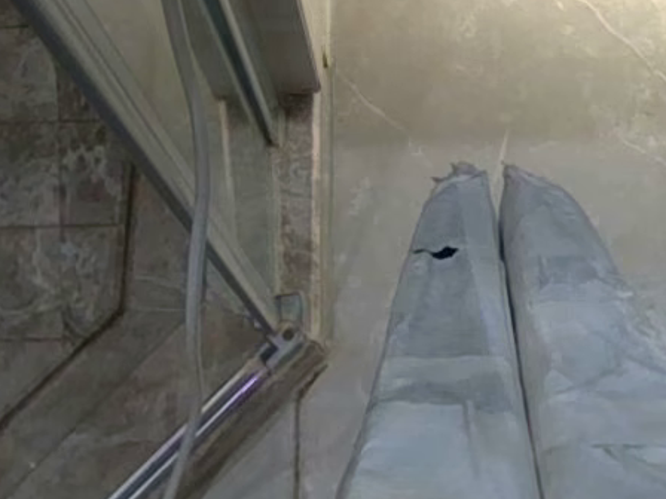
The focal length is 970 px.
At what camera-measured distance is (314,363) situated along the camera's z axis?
2.128ft

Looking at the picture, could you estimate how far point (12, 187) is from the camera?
0.69 m

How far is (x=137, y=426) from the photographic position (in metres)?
0.62

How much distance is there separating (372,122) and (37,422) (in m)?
0.31

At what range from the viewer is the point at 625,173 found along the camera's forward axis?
2.269 feet

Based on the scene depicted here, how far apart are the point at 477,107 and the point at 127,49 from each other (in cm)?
42.8

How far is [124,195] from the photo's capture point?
692mm

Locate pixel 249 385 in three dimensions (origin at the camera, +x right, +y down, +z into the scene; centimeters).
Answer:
(-5.4, 8.7, 61.5)

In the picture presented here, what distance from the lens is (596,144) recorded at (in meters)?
0.70

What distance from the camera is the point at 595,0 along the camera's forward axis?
2.419ft

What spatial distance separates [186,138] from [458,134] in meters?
0.35

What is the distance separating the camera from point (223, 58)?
53.6cm

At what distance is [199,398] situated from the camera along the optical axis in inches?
24.35

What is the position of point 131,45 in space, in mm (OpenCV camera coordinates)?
(-70, -70, 338)

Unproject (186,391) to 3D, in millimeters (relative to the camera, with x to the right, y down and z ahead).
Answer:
(-94, 91, 621)

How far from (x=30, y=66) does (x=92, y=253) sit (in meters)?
0.16

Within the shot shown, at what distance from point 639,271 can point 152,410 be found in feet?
1.13
